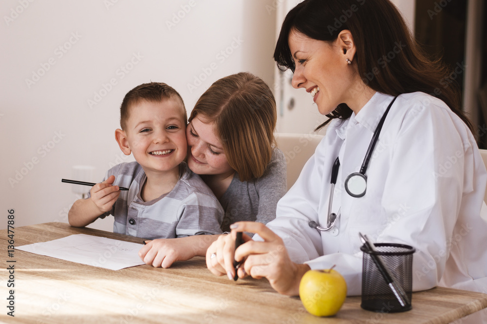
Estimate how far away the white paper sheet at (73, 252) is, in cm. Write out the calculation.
Endpoints: (32, 243), (144, 264)
Physical size ≈ 32.3 cm
Size in the image = sqrt((144 - 32)^2 + (264 - 243)^2) = 114 px
Focal length ≈ 450 px
Distance = focal length * physical size / size in the image = 450 * 32.3 / 114 = 127.5 cm
